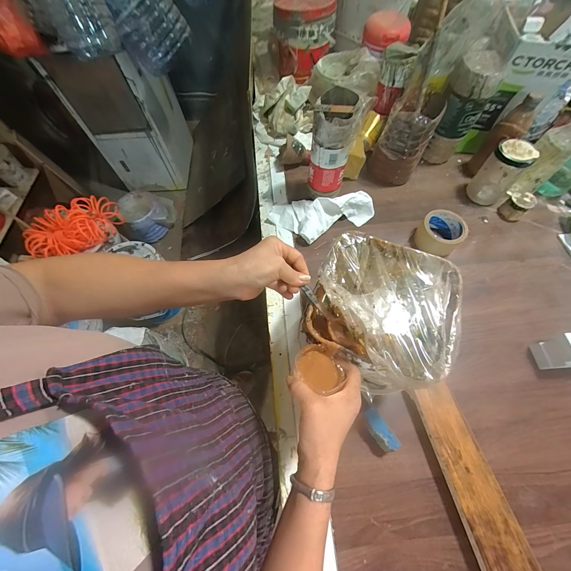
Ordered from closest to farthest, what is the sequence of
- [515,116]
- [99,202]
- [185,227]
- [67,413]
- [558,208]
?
[67,413], [515,116], [558,208], [99,202], [185,227]

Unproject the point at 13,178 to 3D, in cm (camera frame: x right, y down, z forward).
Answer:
(-144.5, -57.0, 138.0)

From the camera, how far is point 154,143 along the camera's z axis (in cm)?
156.8

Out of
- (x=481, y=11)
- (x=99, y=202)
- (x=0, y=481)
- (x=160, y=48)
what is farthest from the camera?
(x=99, y=202)

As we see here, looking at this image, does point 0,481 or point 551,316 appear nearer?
point 0,481

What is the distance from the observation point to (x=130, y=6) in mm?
869

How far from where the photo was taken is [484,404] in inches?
18.94

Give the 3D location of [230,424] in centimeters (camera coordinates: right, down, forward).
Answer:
(-6.7, 16.9, 31.5)

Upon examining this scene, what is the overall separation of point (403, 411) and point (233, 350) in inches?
43.30

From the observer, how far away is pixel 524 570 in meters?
0.361

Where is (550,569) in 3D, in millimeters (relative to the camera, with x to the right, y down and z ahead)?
(394, 421, 386)

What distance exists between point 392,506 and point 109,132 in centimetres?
206.0

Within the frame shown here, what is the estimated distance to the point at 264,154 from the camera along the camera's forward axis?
30.83 inches

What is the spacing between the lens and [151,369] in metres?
0.265

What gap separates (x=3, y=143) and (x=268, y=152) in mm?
1616

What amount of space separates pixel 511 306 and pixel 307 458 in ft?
1.866

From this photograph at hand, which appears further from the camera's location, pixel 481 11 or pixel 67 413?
pixel 481 11

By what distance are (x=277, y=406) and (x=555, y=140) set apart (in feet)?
2.731

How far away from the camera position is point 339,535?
404 mm

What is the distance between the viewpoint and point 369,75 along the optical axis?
0.726 meters

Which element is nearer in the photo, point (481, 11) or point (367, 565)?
point (367, 565)

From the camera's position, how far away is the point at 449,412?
0.447 meters

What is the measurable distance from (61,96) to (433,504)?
7.144 ft
